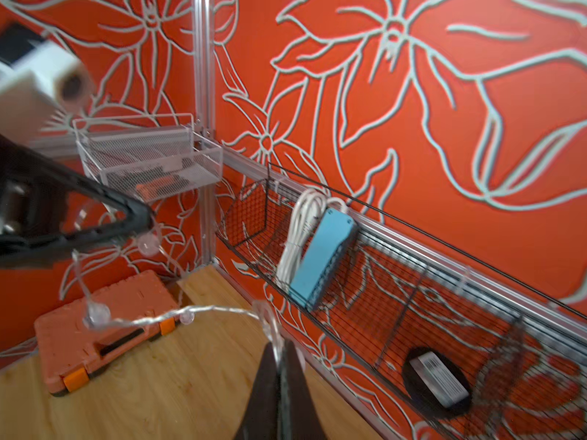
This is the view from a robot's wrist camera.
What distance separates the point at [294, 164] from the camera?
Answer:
522 millimetres.
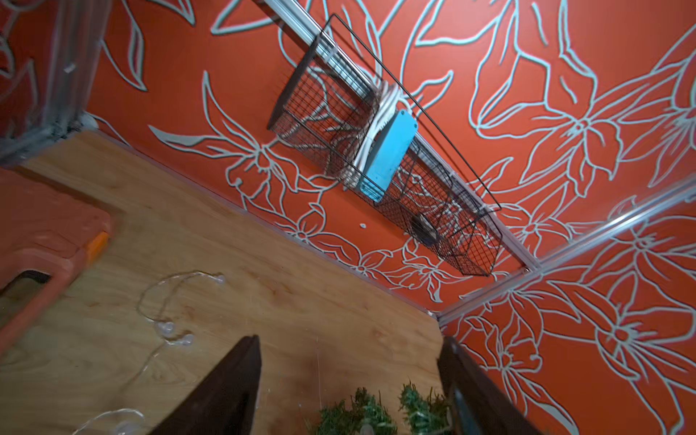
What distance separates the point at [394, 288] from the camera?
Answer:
885 millimetres.
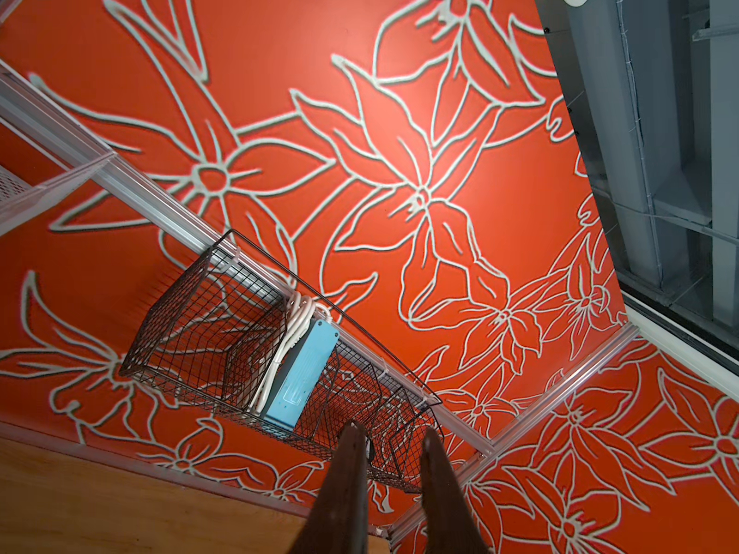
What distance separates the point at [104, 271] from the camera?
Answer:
450 millimetres.
